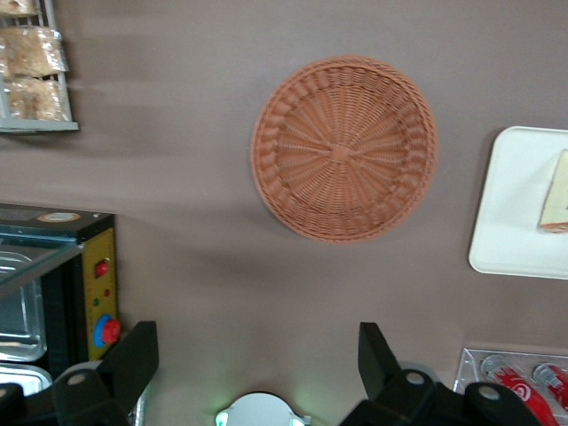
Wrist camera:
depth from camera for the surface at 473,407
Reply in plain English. From the lens, the surface at 473,407 is about 9.2 cm away.
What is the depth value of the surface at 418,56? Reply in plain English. The distance from the camera to the surface at 418,56 is 55.6 cm.
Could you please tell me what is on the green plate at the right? The plate is white, not green.
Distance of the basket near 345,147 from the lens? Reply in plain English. The estimated depth of the basket near 345,147 from the camera is 58.6 cm.
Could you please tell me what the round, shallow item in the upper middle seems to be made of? Woven wicker or rattan
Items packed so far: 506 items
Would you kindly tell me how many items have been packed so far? 506 items
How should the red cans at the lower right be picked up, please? Grip each can gently around its sides so that it doesn't get dented.
